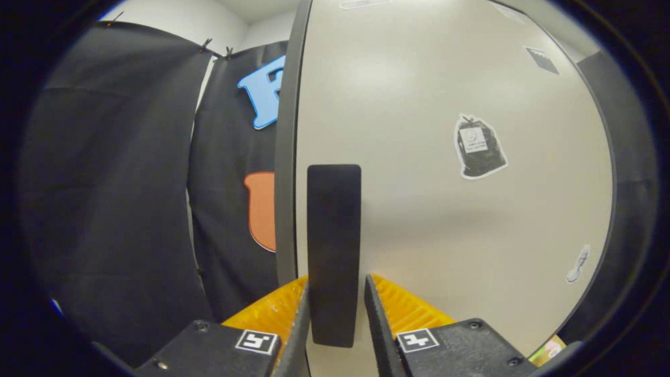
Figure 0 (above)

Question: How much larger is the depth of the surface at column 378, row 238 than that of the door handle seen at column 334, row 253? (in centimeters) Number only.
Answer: 3.0

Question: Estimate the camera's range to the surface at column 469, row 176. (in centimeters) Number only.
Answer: 13.6

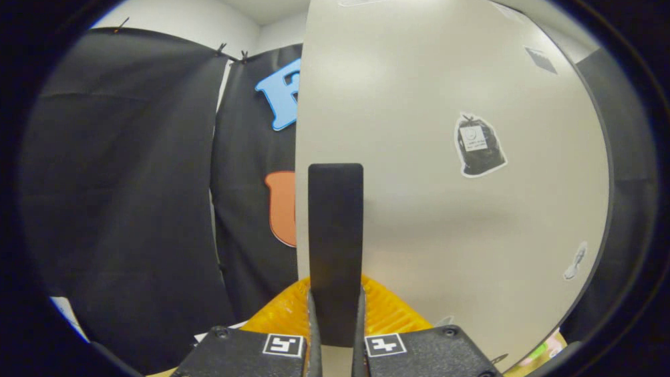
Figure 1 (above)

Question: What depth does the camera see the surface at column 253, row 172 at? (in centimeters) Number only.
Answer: 81.5

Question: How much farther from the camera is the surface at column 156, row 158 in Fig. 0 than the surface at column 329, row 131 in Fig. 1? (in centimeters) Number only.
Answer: 42.8

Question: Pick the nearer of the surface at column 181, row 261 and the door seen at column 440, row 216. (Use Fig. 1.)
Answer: door seen at column 440, row 216

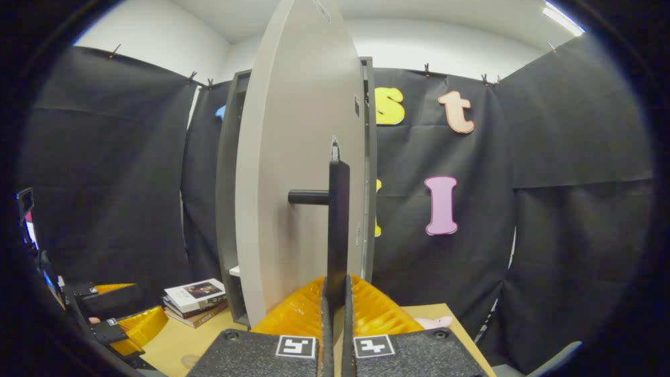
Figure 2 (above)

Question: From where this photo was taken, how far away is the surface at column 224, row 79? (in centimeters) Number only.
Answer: 108.4

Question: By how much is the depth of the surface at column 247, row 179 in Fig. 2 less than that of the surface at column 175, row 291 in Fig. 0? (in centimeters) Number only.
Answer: 47.7

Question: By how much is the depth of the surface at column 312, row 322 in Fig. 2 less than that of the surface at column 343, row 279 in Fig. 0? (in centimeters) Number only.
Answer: 3.7

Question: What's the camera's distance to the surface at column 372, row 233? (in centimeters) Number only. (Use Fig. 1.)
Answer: 15.8

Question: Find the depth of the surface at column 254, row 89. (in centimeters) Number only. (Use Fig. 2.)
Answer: 10.4

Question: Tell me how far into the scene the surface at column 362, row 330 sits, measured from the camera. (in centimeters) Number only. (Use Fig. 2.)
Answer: 7.1

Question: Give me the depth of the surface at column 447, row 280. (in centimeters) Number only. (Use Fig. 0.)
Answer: 13.5

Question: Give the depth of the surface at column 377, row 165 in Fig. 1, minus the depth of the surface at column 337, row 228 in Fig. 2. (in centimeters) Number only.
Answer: 4.0

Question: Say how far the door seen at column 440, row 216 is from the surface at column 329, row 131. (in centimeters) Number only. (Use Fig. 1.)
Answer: 11.7

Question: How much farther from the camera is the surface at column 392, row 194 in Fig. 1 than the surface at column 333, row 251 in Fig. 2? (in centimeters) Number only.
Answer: 3.5

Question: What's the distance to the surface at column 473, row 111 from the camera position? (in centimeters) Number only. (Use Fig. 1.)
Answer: 13.9

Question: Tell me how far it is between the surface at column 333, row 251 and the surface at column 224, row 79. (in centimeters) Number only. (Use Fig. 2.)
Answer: 146.1

